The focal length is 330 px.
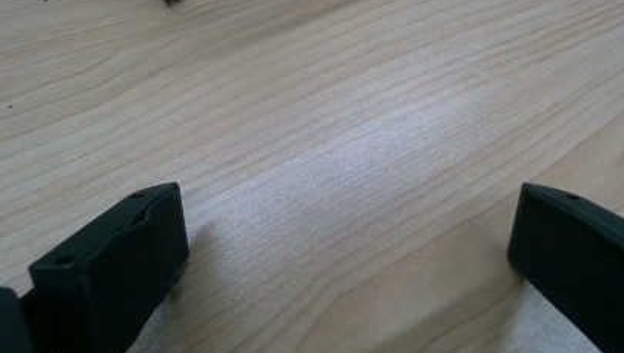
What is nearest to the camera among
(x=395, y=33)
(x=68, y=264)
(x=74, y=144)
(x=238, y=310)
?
(x=68, y=264)

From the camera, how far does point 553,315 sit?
0.091 meters

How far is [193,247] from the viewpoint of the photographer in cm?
9.8

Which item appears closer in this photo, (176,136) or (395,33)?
(176,136)

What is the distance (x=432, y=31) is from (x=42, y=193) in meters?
0.154

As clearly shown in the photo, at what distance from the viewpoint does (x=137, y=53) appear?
13.2 centimetres

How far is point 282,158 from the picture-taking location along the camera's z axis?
111 mm

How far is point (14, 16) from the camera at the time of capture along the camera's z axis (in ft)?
0.460

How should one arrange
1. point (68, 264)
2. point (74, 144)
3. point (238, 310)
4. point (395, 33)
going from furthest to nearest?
point (395, 33) → point (74, 144) → point (238, 310) → point (68, 264)

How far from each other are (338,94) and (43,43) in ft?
0.395

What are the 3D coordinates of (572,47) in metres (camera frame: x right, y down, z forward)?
(0.107, -0.053, 0.135)

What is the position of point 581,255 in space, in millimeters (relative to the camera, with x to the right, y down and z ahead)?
(55, 16, 67)

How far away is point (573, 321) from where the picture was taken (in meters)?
0.071

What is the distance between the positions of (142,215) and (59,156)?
66 millimetres

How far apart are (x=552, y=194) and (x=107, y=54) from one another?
15.7 cm

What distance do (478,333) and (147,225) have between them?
0.087 metres

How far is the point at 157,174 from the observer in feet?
0.355

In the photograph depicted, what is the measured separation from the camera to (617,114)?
0.398 feet

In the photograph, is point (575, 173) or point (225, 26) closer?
point (575, 173)

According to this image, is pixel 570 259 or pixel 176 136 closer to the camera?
pixel 570 259

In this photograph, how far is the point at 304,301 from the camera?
92 mm

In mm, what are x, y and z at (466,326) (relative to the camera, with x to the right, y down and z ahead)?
(42, 40, 90)

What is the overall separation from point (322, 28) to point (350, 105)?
4.1cm
